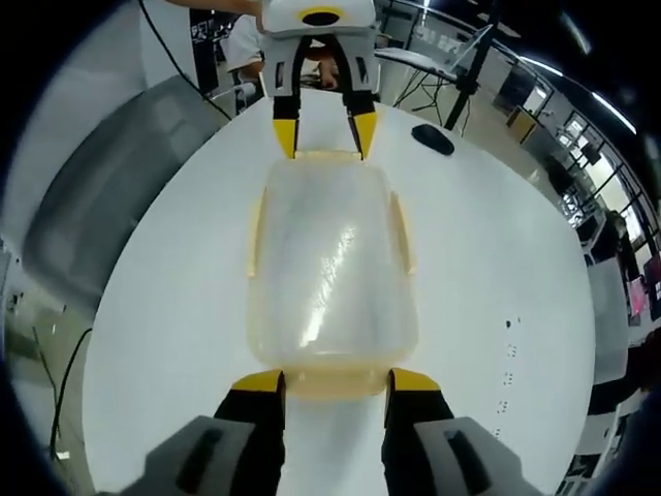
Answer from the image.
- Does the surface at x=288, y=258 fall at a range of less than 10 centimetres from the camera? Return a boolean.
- False
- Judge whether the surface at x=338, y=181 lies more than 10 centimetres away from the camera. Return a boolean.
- True
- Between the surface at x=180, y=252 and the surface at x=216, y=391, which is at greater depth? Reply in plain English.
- Of the pair the surface at x=180, y=252 and the surface at x=216, y=391, the one farther out is the surface at x=180, y=252.
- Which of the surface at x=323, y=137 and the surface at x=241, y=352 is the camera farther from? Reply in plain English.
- Looking at the surface at x=323, y=137 and the surface at x=241, y=352, the one further back is the surface at x=323, y=137.
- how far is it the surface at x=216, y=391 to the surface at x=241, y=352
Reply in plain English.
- In the real scene, the surface at x=216, y=391 and the surface at x=241, y=352 are separated by 5.3 centimetres, point to point.
